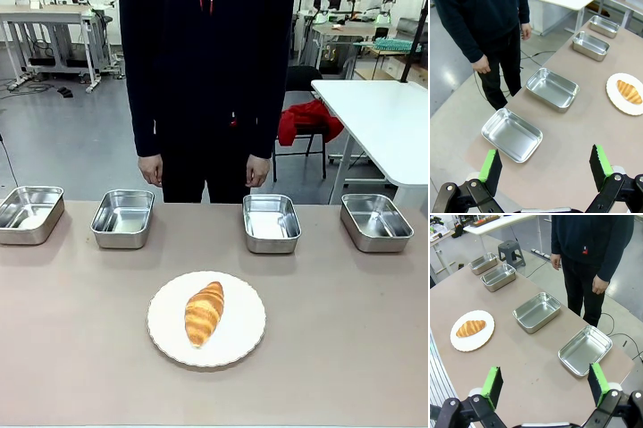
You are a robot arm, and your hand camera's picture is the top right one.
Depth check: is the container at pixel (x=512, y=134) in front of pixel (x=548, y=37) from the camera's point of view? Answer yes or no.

yes

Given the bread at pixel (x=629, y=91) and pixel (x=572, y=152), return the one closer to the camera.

pixel (x=572, y=152)

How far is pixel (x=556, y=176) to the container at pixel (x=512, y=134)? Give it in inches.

8 inches

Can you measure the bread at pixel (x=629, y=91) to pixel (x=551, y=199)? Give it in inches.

21 inches

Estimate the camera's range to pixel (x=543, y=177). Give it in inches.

19 inches

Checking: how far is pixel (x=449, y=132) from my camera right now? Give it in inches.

60 inches

